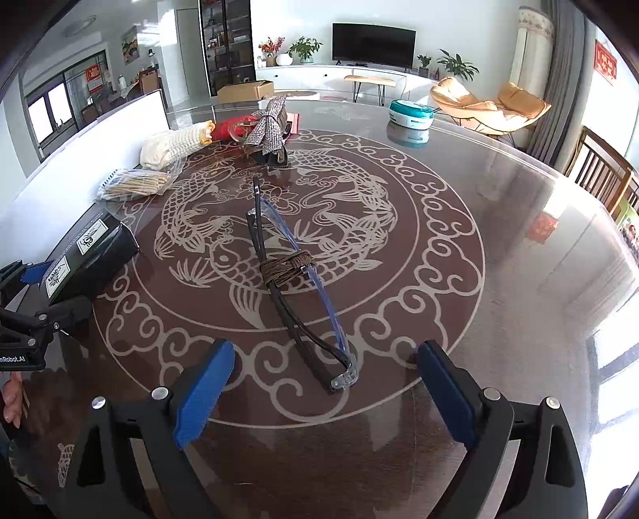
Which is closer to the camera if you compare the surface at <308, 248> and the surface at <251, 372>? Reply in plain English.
The surface at <251, 372>, by the look of it.
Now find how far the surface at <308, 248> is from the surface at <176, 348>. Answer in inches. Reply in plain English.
My estimate is 4.1 inches.
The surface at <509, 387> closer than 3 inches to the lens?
Nope.
